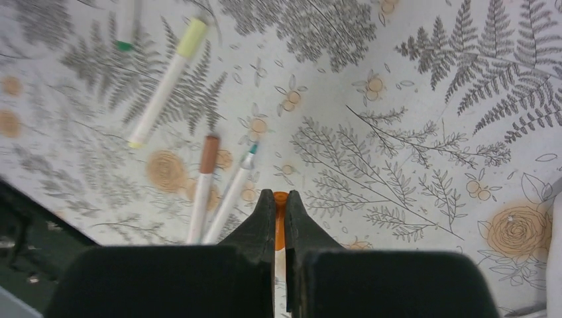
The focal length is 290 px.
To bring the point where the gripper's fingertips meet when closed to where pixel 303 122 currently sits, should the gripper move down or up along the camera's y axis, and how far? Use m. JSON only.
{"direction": "up", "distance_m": 0.048}

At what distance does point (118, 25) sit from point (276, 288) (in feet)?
0.808

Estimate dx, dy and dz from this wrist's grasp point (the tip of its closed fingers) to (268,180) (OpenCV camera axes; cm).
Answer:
(-1.2, -0.2, 9.3)

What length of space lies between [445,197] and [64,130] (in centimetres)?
34.2

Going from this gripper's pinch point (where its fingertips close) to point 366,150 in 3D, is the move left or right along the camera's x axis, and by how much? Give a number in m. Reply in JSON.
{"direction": "right", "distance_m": 0.065}

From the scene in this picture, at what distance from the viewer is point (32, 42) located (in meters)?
0.258

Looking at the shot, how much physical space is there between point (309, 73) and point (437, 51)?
0.293ft

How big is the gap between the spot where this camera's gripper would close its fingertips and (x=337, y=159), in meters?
0.092

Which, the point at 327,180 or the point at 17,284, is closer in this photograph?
the point at 327,180

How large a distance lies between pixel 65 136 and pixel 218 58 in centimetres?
17.3

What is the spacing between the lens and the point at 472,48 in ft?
0.633

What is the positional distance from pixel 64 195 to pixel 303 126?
0.255 m

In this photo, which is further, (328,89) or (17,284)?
(17,284)

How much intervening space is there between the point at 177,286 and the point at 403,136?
0.694 feet

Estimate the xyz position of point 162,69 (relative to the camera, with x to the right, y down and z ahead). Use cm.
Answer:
(-10.2, -7.8, 23.9)

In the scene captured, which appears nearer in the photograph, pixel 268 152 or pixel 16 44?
pixel 268 152

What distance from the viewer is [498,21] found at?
0.187 m

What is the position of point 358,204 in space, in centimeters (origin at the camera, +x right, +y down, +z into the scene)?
(6.1, 3.4, 23.2)

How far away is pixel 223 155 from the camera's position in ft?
0.805

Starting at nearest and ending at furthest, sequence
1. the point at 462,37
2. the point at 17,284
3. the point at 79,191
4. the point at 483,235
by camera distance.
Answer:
the point at 462,37, the point at 483,235, the point at 79,191, the point at 17,284

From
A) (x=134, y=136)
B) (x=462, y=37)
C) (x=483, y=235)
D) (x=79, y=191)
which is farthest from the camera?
(x=79, y=191)

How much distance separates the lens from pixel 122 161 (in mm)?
267

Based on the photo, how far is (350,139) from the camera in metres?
0.222

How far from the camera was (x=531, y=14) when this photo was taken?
0.183 metres

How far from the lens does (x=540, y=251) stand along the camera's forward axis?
21.3cm

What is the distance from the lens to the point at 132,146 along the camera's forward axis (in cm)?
25.3

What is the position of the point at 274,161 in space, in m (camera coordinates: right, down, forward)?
(-0.007, 0.000, 0.238)
